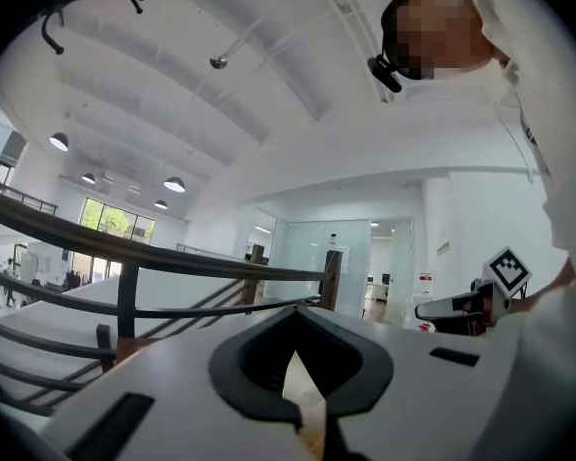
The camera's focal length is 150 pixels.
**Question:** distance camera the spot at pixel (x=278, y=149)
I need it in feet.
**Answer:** 9.2

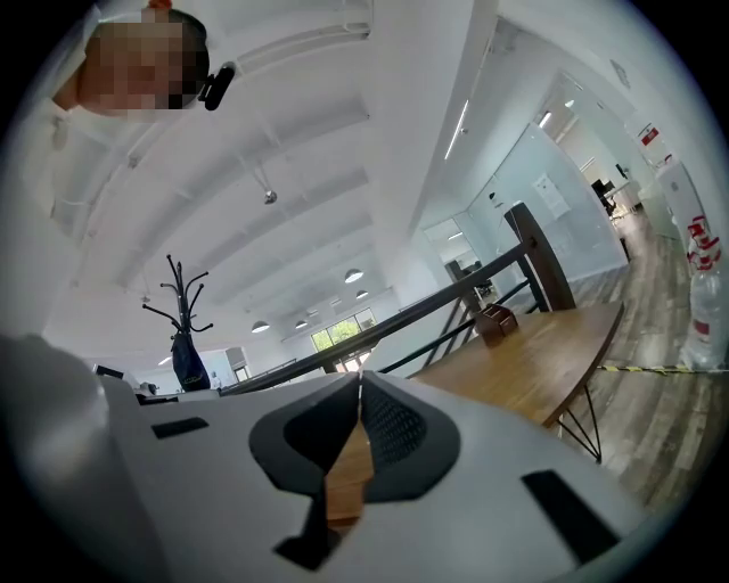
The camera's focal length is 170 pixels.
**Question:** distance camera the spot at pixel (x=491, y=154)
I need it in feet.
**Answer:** 7.1

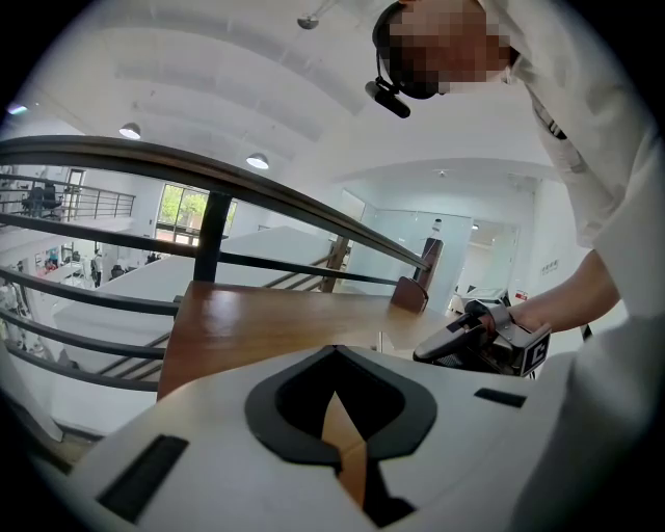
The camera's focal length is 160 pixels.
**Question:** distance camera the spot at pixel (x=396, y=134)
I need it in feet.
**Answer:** 5.7

